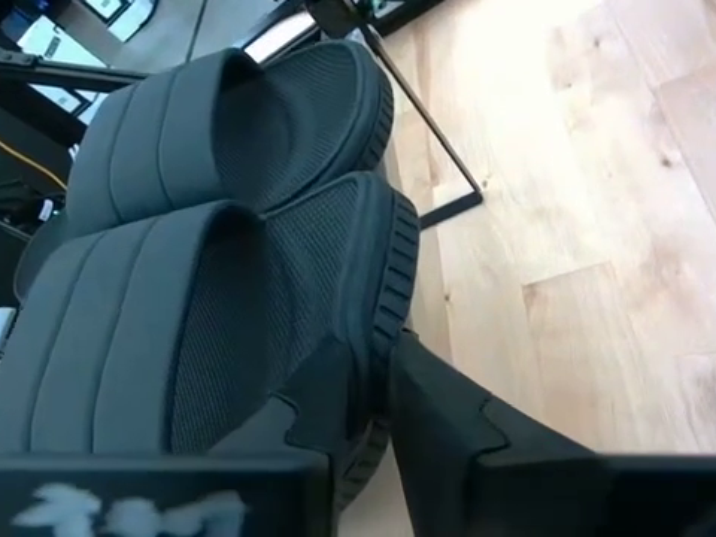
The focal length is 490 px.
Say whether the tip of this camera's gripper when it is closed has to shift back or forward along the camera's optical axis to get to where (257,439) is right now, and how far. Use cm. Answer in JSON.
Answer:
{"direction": "back", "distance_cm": 4.9}

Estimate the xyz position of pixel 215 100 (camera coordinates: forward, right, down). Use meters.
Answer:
(0.163, -0.049, -0.058)

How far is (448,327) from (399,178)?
13.7 cm

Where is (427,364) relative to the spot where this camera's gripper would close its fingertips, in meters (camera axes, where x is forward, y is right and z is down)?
(-0.022, 0.011, -0.002)

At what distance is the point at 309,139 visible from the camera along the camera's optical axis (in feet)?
0.522

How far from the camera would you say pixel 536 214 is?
30.5 cm

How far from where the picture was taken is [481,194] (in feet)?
1.098

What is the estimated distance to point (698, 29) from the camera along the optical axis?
30.0 centimetres

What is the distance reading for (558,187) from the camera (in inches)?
12.01

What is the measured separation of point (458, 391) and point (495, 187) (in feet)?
0.904

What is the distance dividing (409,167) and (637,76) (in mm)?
156

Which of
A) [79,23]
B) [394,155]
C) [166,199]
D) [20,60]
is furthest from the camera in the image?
[79,23]

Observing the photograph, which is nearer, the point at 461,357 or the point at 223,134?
the point at 223,134

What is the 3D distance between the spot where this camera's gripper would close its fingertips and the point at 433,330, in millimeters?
206

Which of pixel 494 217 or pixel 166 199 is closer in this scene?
pixel 166 199

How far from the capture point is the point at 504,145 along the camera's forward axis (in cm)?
34.3

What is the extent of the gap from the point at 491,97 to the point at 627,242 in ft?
0.520

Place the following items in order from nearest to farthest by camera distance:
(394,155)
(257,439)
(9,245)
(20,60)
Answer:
(257,439) → (394,155) → (20,60) → (9,245)

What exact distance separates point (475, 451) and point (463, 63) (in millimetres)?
400

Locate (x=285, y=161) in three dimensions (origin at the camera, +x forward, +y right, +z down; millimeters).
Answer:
(160, -24, -36)

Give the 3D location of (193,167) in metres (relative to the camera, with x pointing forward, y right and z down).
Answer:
(0.154, -0.054, -0.033)

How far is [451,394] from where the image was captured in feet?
0.248

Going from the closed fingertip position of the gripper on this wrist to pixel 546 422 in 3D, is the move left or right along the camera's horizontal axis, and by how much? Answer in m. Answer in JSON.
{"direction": "right", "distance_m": 0.093}

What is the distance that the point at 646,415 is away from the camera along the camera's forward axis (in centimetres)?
22.9

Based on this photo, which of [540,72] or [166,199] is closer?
[166,199]

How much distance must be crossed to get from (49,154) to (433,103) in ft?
8.024

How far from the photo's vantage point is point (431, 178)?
1.206ft
